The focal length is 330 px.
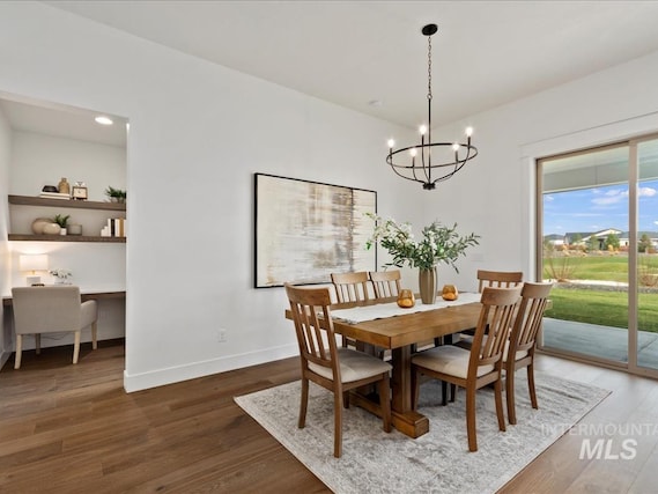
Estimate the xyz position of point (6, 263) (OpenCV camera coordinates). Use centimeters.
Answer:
(-373, 19, 365)

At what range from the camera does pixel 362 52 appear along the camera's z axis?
3.13 m

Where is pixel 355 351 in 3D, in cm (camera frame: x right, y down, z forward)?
(19, 77, 247)

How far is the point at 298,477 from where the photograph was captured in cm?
179

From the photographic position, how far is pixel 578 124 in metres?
3.72

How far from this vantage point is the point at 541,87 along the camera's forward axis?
388 centimetres

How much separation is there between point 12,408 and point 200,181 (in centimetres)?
236

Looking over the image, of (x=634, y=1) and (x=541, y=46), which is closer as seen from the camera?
(x=634, y=1)

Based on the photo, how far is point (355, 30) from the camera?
9.20 feet

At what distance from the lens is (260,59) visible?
3.22 m

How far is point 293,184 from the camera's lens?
12.5ft

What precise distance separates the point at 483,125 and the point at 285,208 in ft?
9.65

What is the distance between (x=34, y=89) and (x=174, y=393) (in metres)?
2.63

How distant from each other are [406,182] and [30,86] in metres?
4.37

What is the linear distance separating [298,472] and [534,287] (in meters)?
1.85

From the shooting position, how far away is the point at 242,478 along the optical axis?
177 centimetres

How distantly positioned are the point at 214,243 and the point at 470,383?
2507 millimetres

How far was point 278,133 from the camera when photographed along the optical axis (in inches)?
147

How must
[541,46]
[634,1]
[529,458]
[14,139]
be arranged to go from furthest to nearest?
[14,139], [541,46], [634,1], [529,458]

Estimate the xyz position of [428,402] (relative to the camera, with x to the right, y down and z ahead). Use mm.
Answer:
(785, 1236, 2689)

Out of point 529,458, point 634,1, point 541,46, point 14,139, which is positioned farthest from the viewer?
point 14,139

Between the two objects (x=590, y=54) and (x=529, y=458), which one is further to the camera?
(x=590, y=54)

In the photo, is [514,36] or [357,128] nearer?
[514,36]
